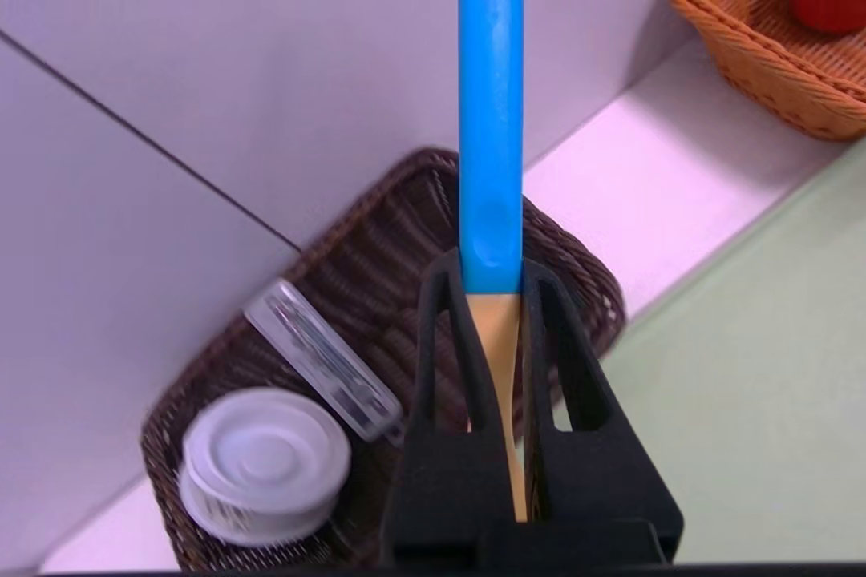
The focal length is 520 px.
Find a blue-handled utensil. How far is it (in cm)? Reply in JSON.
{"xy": [491, 159], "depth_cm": 11.7}
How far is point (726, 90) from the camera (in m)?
0.427
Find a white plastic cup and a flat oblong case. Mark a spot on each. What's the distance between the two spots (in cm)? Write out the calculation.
White plastic cup: pixel (264, 461), depth ≈ 35.7 cm
Flat oblong case: pixel (326, 357), depth ≈ 35.6 cm
Offset across the image ≈ 8.5 cm
Depth offset = 35.7 - 35.6 = 0.1 cm
Total distance = √(offset across the image² + depth offset²) = √(8.5² + 0.1²) = 8.5 cm
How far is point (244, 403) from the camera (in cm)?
37.0
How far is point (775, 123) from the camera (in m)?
0.403
